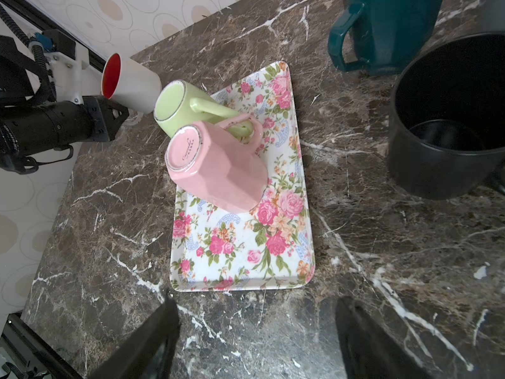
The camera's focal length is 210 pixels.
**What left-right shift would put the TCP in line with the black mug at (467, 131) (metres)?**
Just about 0.191 metres to the right.

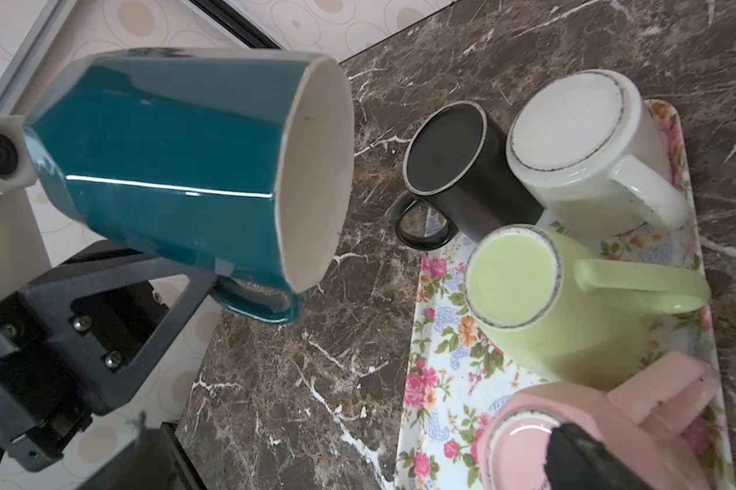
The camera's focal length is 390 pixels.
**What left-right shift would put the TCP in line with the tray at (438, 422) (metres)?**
Just about 0.063 metres to the right.

